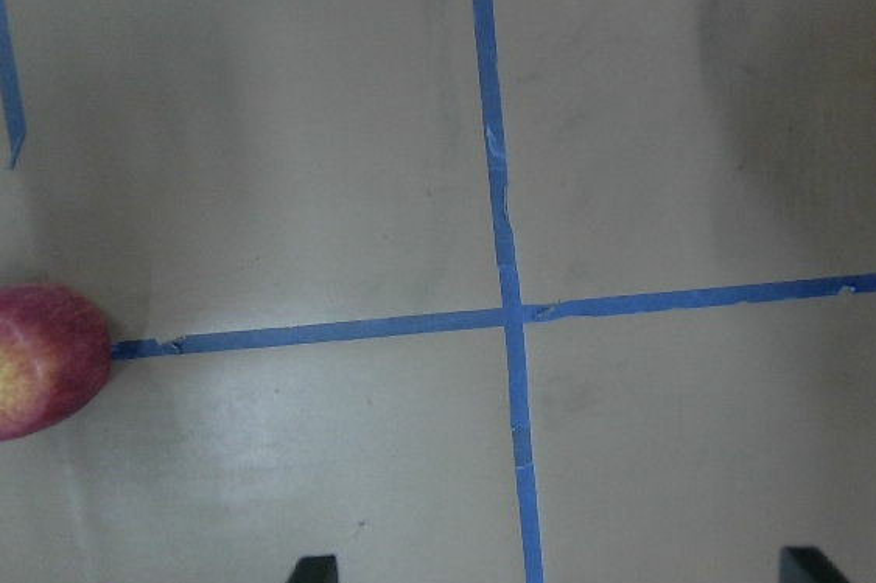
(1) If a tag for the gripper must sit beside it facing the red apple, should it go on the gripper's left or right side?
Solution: left
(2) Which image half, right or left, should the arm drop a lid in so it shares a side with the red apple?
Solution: left
